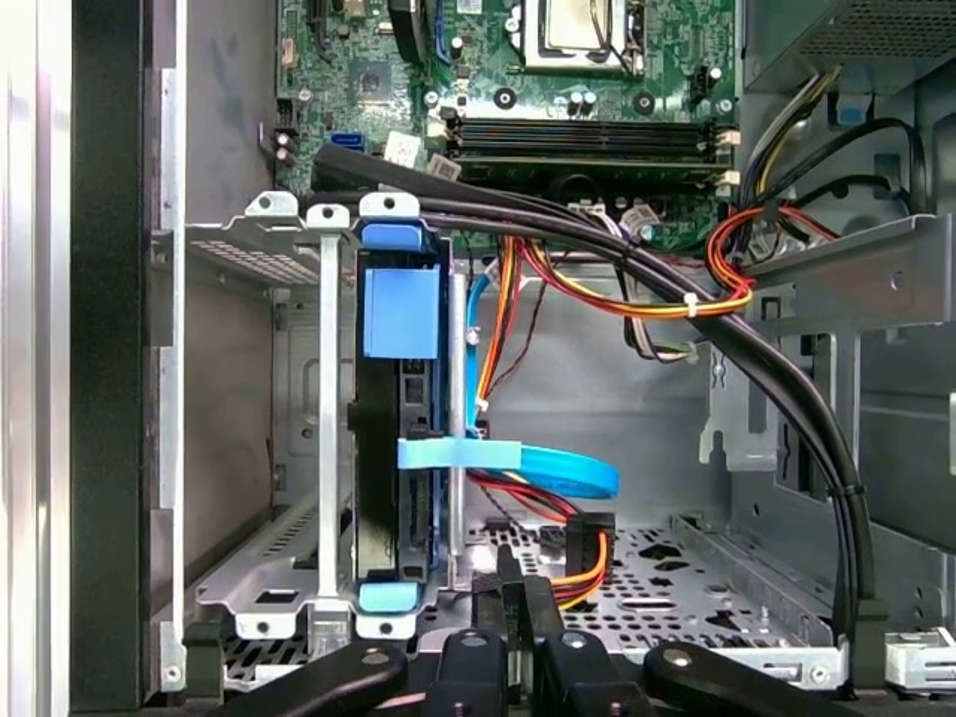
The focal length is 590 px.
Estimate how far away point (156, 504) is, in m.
0.159
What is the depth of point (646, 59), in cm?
31.4
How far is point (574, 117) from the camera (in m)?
0.314
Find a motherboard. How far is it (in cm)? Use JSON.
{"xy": [559, 100], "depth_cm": 31.4}
